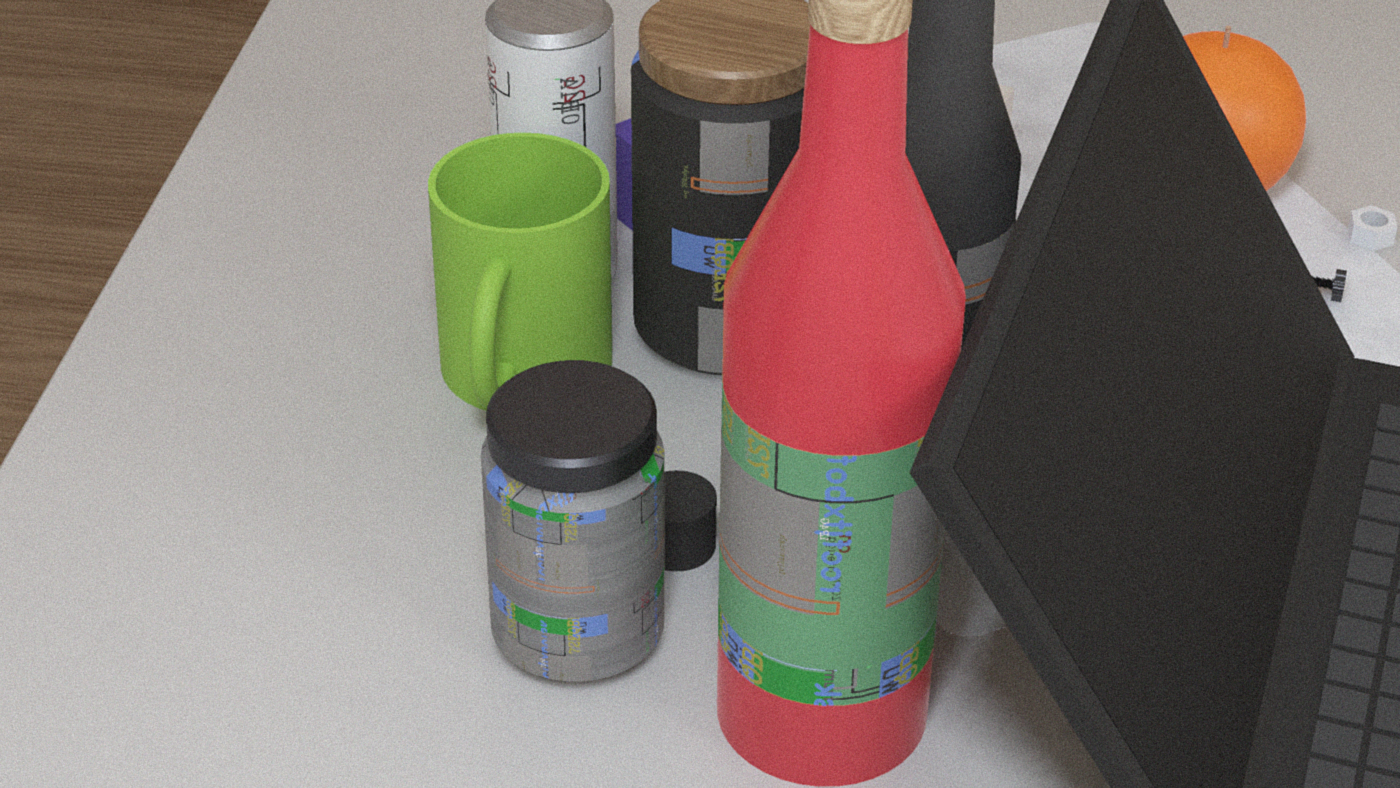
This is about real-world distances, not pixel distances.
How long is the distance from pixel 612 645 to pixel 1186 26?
1.828ft

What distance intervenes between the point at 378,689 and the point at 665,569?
0.122 m

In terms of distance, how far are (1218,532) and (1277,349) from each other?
12.2cm

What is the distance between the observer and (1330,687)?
2.944 feet

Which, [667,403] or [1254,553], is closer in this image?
[1254,553]

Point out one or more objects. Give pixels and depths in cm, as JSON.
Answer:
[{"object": "mug", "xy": [519, 271], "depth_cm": 99.0}, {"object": "bottle", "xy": [834, 428], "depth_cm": 77.6}]

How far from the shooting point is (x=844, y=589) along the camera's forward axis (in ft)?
2.682

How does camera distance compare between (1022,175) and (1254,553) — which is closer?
(1254,553)

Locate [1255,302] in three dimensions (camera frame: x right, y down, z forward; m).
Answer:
(0.216, -0.036, 0.977)

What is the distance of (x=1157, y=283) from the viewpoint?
35.61 inches

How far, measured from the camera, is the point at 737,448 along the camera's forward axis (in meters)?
0.805

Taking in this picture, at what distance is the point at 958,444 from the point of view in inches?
29.61

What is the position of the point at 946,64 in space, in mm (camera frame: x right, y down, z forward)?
(88, -118, 898)

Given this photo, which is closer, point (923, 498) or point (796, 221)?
point (796, 221)

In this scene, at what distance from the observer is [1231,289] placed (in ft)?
3.151

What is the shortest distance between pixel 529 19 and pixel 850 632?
1.068 ft

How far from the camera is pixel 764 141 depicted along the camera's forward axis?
98.1cm

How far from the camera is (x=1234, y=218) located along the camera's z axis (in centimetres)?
98.3
